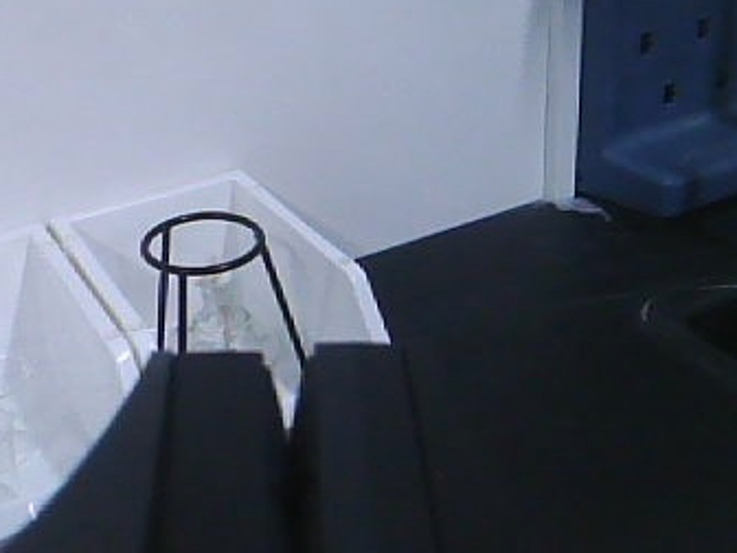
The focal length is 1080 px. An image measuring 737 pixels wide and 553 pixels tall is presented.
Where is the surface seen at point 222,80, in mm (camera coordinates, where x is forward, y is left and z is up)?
(806, 110, 148)

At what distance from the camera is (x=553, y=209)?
3.352 feet

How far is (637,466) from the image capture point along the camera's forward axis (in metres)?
0.72

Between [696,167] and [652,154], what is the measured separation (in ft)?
0.13

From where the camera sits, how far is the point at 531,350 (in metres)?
0.83

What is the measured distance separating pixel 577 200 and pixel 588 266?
0.12 metres

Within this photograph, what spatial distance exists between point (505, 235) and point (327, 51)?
0.25 m

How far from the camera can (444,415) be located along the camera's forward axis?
76.9 centimetres

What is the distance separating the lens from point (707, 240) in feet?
3.15

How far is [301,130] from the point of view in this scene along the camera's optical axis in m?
0.86

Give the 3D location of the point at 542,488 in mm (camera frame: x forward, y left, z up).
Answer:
(699, -106, -129)

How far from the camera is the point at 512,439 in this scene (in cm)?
74.0

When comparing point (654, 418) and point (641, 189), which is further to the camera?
point (641, 189)

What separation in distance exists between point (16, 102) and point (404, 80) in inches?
12.86

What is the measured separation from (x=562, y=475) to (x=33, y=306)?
14.76 inches

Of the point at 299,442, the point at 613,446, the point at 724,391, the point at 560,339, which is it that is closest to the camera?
the point at 299,442

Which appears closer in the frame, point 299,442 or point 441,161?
point 299,442

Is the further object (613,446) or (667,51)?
(667,51)

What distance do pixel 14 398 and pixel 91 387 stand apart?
0.383 ft

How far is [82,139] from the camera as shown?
0.77 meters

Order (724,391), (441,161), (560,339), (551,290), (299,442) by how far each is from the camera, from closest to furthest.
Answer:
(299,442), (724,391), (560,339), (551,290), (441,161)

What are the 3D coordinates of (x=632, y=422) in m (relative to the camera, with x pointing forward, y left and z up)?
(0.755, -0.174, -0.095)

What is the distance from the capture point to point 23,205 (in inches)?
29.98
